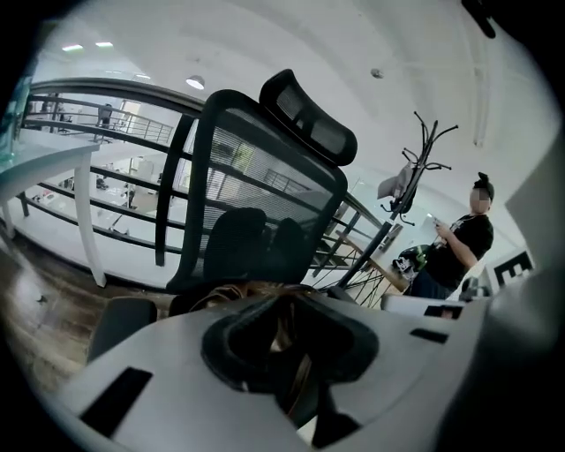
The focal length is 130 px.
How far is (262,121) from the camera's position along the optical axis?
0.267 meters

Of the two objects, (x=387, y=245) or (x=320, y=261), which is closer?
(x=320, y=261)

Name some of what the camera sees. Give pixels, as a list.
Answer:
- person (460, 248)
- bag (281, 332)

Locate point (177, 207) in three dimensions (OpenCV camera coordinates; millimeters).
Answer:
(-606, -102, 635)

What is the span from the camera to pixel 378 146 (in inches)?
105.90

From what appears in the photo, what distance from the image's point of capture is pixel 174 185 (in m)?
0.494

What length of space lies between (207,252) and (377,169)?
397.0 cm

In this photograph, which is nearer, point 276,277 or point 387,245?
point 276,277

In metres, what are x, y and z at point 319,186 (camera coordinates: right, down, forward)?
(0.117, -0.130, 0.423)

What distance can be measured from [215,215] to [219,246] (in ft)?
0.251

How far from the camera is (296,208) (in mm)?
401

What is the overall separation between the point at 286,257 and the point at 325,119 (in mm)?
476

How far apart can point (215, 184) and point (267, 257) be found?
0.807 feet

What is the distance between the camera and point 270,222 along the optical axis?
364mm

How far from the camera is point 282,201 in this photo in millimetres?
368

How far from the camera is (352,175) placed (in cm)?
337.4

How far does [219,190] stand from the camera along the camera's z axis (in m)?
0.269
